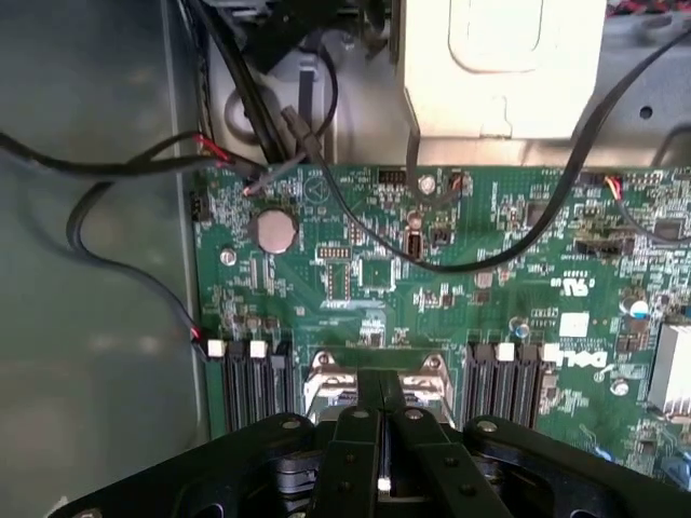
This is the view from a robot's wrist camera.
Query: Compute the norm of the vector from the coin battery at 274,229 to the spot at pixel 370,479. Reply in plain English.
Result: As the crow flies, the coin battery at 274,229 to the spot at pixel 370,479 is 5 inches.
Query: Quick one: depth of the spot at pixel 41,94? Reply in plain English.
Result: The estimated depth of the spot at pixel 41,94 from the camera is 5 inches.
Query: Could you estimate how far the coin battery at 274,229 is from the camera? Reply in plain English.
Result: From the viewpoint of this photo, the coin battery at 274,229 is 8 inches away.
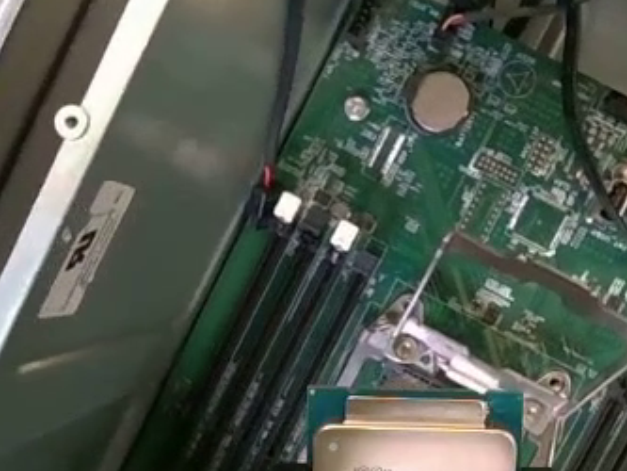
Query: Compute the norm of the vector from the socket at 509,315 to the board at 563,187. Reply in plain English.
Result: As the crow flies, the socket at 509,315 to the board at 563,187 is 2 inches.
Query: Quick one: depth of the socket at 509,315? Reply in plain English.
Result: The estimated depth of the socket at 509,315 from the camera is 10 inches.
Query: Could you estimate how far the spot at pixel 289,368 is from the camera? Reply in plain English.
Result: From the viewpoint of this photo, the spot at pixel 289,368 is 10 inches away.
